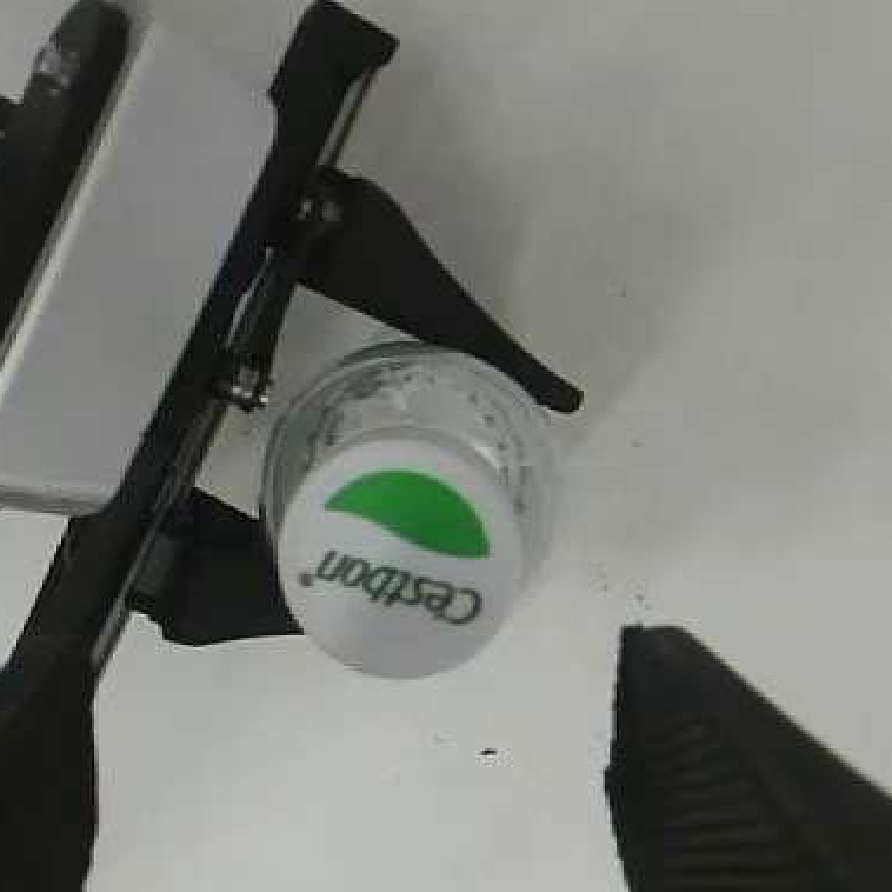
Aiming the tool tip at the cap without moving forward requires 0.007 meters to the right and 0.002 meters up.
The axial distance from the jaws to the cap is 0.029 meters.
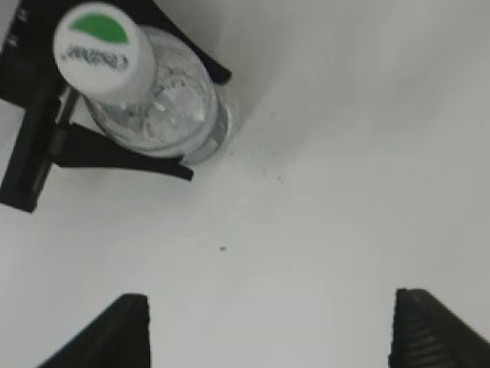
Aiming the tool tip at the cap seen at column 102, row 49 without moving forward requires 0.058 meters to the left and 0.049 meters up.
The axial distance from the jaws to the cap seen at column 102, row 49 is 0.101 meters.
